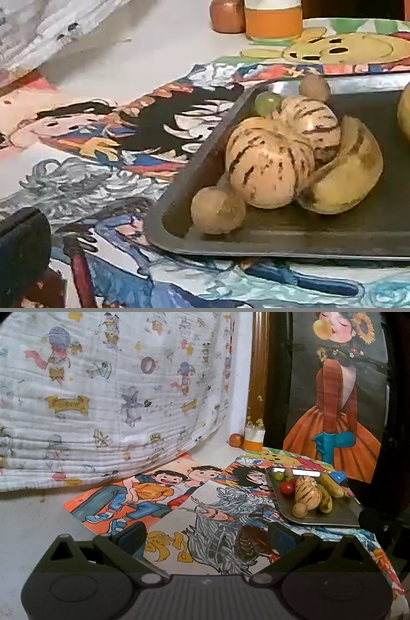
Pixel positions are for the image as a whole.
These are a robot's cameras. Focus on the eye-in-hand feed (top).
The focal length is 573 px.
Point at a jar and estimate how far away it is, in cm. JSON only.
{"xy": [272, 1], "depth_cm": 74.0}
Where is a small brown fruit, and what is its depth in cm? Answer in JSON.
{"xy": [219, 210], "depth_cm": 29.7}
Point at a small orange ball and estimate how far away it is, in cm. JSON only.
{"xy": [228, 12], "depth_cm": 80.8}
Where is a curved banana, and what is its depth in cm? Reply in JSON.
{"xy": [350, 183], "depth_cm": 30.5}
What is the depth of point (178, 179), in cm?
35.0
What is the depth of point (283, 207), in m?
0.325
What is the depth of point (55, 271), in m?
0.261
